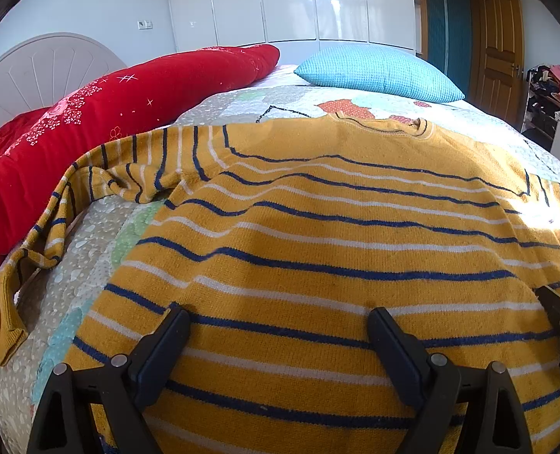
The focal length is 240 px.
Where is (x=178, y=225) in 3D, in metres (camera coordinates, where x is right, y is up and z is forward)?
(-0.069, 0.002, 0.153)

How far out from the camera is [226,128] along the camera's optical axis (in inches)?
11.74

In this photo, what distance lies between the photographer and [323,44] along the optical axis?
5.071ft

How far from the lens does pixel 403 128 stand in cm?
27.4

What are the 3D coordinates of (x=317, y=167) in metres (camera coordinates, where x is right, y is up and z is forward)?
(0.032, 0.051, 0.198)

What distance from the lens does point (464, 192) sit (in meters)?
0.17

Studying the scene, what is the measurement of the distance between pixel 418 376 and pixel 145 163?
317 millimetres

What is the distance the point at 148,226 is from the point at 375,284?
159 millimetres

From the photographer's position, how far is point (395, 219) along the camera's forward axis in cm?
14.9

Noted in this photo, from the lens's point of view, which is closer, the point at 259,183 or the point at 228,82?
the point at 259,183

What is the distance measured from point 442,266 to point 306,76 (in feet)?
1.74

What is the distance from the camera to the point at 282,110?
15.47 inches

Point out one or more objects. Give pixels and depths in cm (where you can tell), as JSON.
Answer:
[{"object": "yellow sweater", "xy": [320, 232], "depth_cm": 14.5}, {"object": "white headboard", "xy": [41, 70]}, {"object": "red quilt", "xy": [88, 112]}]

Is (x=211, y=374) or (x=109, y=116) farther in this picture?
(x=109, y=116)

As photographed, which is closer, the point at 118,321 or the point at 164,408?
the point at 164,408

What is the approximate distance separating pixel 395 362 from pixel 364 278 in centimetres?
5.2

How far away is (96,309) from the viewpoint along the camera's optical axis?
0.10 m

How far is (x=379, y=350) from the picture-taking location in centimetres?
8.4
